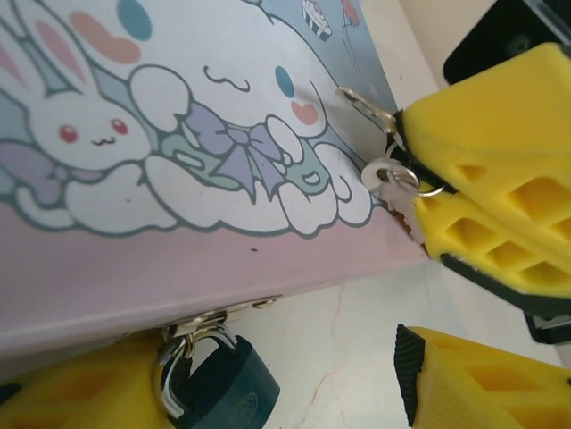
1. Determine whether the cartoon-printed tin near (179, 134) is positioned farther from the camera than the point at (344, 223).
No.
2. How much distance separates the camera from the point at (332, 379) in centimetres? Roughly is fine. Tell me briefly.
About 16 cm.
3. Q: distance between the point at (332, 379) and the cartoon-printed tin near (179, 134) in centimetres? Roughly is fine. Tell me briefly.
Roughly 14 cm in a straight line.
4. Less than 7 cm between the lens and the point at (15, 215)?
Yes.
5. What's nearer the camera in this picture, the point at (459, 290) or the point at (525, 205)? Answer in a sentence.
That would be the point at (525, 205).
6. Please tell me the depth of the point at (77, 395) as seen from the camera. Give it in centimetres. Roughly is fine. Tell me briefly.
Roughly 6 cm.
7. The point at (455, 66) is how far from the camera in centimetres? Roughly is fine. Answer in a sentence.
Its depth is about 16 cm.
